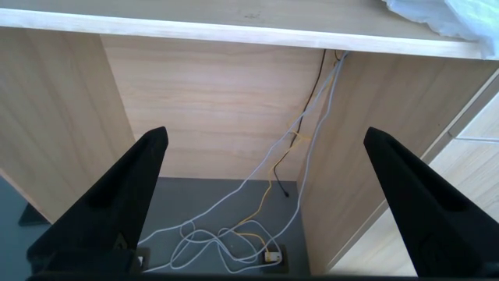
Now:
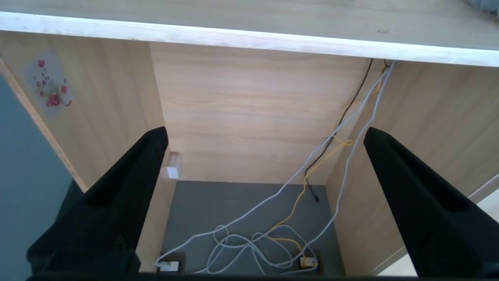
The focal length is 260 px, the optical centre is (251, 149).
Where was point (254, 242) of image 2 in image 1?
[220, 237]
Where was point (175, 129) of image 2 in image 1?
[138, 124]
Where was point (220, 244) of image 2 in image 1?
[185, 239]
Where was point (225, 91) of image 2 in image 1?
[183, 86]
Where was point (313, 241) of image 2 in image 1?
[278, 236]
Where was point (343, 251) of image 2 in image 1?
[308, 246]
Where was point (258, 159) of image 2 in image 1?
[225, 155]
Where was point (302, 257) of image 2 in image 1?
[266, 251]
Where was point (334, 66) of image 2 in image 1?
[288, 61]
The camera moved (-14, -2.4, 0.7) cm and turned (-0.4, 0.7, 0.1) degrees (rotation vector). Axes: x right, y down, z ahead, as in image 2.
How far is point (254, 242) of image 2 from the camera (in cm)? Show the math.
Match in image 1: (220, 237)
Lens distortion: small
Corrected for the turn = (220, 237) rotated by (0.4, -0.7, -0.1) degrees = (217, 235)
Shift in x = 217 − 254 = -37 px
Pixels from centre = 217 − 251 = -34 px
Depth = (focal length × move right − pixels from centre × move ahead) ÷ shift = (260 × (-14) − (-34) × 0.7) ÷ (-37) = (-3640 − (-23.8)) ÷ (-37) = -3616.2 ÷ (-37) = 97.7 cm
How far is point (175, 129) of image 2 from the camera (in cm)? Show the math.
Match in image 1: (138, 124)
Lens distortion: small
Corrected for the turn = (138, 124) rotated by (0.4, -0.7, -0.1) degrees = (134, 122)
Shift in x = 134 − 175 = -41 px
Pixels from centre = 134 − 251 = -117 px
Depth = (focal length × move right − pixels from centre × move ahead) ÷ shift = (260 × (-14) − (-117) × 0.7) ÷ (-41) = (-3640 − (-81.9)) ÷ (-41) = -3558.1 ÷ (-41) = 86.8 cm
